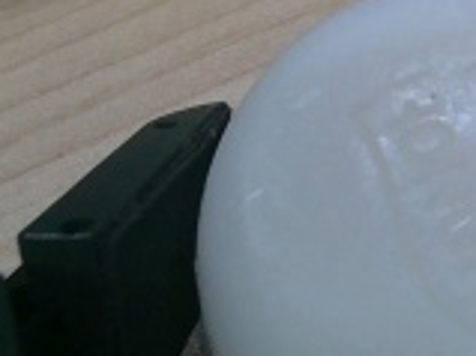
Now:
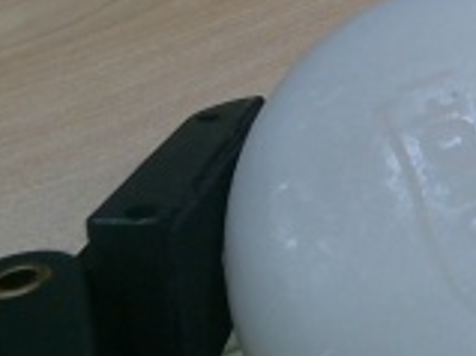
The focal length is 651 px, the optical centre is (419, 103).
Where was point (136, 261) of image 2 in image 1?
on the gripper
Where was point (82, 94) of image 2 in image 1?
out of view
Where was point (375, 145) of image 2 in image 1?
moved
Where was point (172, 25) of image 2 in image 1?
out of view
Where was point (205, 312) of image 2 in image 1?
on the gripper
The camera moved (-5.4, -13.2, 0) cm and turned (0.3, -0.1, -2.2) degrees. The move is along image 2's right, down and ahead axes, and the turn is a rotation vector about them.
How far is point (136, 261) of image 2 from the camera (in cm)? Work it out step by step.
In image 1: it moves with the camera, so can't triangulate
Depth ≈ 6.6 cm
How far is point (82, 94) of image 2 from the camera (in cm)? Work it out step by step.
In image 1: out of view, so can't triangulate
Depth ≈ 17.0 cm
